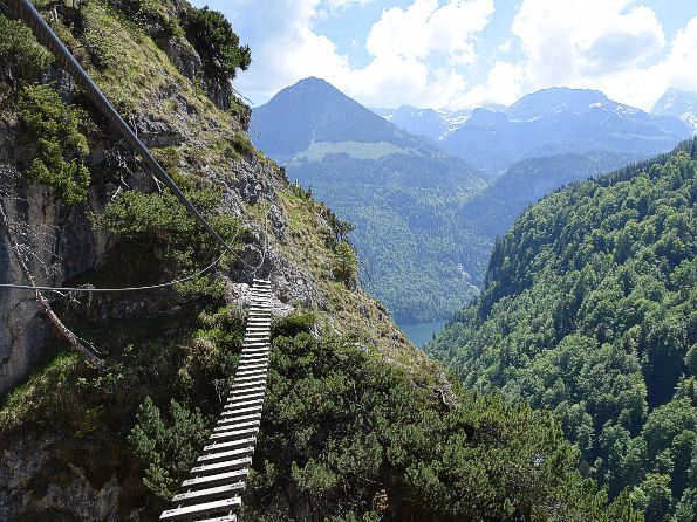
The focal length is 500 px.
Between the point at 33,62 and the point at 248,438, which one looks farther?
the point at 33,62

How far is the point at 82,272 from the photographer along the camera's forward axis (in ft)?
63.6

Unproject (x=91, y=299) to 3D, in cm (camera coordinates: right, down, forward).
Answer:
(-924, 138, 1874)

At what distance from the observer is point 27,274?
17222 millimetres

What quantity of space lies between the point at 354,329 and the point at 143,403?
11.6m

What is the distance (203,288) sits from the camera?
63.1 feet

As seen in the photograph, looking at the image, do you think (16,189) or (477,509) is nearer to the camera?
(477,509)

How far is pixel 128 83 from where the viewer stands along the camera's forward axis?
76.6ft

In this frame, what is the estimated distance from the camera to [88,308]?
60.6 ft

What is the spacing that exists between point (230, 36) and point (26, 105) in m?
19.7

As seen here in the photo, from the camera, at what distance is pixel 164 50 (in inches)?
1166

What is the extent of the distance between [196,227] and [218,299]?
2.95 meters

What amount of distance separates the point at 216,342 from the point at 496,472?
10.5 m

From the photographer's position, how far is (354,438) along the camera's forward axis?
15.4 metres

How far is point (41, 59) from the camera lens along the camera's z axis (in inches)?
721

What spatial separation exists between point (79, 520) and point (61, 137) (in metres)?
12.8

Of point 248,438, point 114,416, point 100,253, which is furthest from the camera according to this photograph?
point 100,253

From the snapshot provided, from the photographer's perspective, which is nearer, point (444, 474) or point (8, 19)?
point (444, 474)

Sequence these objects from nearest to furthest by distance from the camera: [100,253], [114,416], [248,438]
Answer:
[248,438] < [114,416] < [100,253]

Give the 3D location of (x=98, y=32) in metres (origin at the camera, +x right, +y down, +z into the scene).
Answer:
(-11.59, -10.68, 24.16)

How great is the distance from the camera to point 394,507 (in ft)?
50.8

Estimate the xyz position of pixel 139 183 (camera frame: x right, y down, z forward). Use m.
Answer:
(-8.54, -3.20, 21.19)

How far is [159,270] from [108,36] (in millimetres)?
12657
